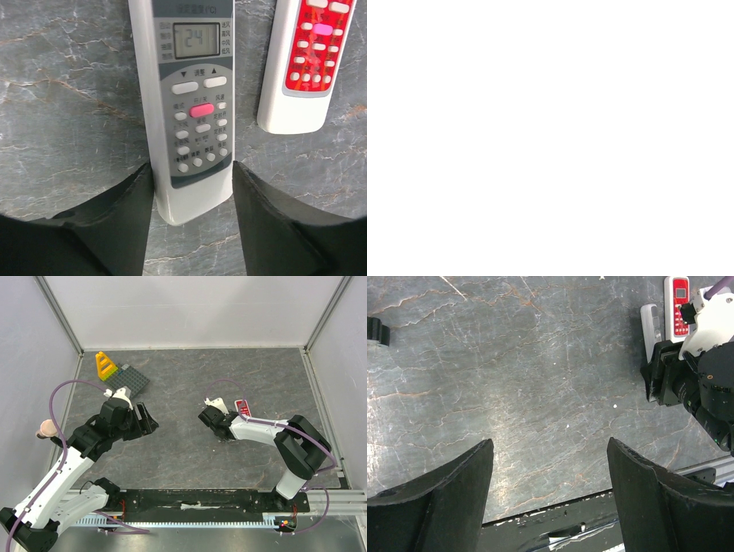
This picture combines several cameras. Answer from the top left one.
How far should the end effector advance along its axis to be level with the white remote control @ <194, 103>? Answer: 1.2 cm
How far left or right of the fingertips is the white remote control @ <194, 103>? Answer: 0.1 cm to the right
